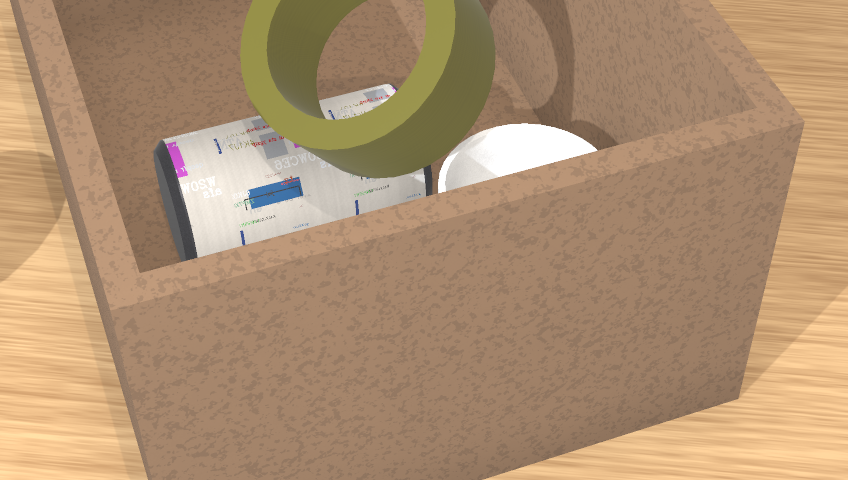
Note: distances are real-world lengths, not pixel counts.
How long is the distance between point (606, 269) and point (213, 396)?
156 mm

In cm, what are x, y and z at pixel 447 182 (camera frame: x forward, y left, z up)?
(68.0, -1.1, 2.6)

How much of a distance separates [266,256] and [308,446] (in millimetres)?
108

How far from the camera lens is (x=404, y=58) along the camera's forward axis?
33.14 inches

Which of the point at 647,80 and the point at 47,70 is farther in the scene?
the point at 647,80

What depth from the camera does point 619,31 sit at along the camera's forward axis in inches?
26.43

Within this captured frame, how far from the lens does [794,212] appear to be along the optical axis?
764 millimetres

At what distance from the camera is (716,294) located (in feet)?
2.03

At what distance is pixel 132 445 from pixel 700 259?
0.26 m

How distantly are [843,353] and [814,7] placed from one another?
0.26 meters

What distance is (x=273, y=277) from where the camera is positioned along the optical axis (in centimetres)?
51.7

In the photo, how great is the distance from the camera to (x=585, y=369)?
624 mm

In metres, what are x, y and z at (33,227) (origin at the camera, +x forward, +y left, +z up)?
(0.760, 0.196, 0.006)

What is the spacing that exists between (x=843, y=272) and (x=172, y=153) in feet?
1.07

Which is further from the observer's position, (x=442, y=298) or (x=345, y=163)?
(x=345, y=163)

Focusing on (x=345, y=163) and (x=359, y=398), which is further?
(x=345, y=163)

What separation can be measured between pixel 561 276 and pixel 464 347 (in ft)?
0.15

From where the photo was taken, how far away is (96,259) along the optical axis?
0.52 metres

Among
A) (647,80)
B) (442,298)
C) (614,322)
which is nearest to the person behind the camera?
(442,298)

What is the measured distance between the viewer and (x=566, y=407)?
640 millimetres

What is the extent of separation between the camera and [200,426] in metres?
0.56

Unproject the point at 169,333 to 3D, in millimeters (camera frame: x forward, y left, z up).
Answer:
(519, 87, -32)

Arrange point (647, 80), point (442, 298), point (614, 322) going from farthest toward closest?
1. point (647, 80)
2. point (614, 322)
3. point (442, 298)
